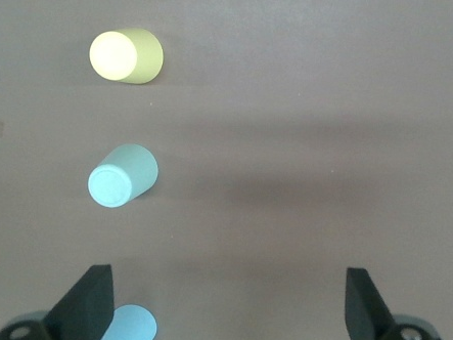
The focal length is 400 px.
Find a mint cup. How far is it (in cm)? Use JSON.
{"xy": [128, 171], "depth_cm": 49.6}
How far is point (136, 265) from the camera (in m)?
0.60
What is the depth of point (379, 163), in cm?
55.7
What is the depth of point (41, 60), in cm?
54.9
